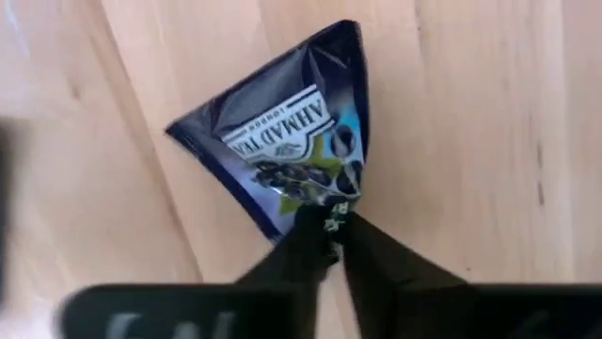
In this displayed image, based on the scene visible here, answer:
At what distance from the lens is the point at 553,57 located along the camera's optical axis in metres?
0.082

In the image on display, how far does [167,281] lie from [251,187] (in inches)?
1.91

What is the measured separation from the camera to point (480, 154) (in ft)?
0.291

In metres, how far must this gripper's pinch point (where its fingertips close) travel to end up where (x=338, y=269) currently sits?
0.017

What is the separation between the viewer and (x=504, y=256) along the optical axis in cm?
9.5

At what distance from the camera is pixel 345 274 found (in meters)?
0.097

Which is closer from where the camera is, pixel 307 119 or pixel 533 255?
pixel 307 119

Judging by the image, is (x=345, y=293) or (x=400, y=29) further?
(x=345, y=293)

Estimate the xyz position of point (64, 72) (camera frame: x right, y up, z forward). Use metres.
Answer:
(-0.066, 0.027, 0.083)

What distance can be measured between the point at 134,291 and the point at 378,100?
0.073 meters

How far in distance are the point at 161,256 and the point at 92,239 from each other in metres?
0.022

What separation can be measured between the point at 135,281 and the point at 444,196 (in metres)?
0.103

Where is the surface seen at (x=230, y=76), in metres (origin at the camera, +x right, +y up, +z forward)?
(-0.020, 0.026, 0.083)

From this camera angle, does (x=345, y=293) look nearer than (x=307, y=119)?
No

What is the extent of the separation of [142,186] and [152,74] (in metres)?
0.033

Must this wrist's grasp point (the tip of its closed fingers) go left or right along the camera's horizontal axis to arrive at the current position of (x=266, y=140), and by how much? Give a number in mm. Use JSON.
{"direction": "left", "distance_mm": 19}

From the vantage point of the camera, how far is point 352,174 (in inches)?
3.14

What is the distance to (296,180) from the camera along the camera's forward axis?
80 millimetres

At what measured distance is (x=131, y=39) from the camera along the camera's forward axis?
81 millimetres

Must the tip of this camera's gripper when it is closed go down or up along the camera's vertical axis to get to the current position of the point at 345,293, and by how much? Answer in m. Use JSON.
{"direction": "down", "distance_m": 0.021}

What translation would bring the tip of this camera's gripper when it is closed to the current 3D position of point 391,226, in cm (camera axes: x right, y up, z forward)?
(1.7, 0.2, -1.5)

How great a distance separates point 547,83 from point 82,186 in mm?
138

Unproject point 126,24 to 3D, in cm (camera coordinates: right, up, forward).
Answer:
(-4.7, 3.9, 8.0)

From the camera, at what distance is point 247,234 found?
96 millimetres

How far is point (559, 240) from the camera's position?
0.306 feet
